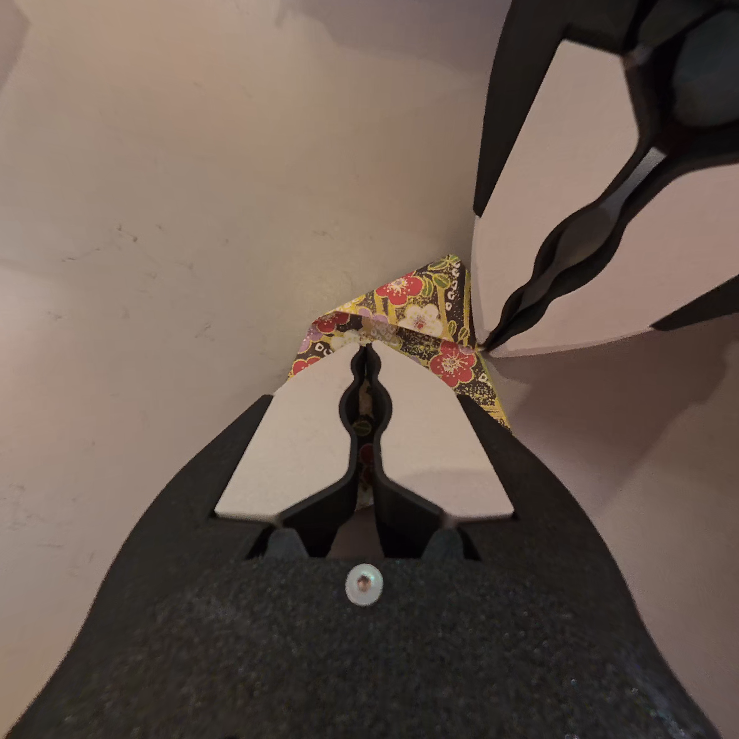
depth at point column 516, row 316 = 12 cm.
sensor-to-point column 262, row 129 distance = 16 cm.
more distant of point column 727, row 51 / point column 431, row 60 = Point column 431, row 60.
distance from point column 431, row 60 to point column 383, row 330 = 14 cm.
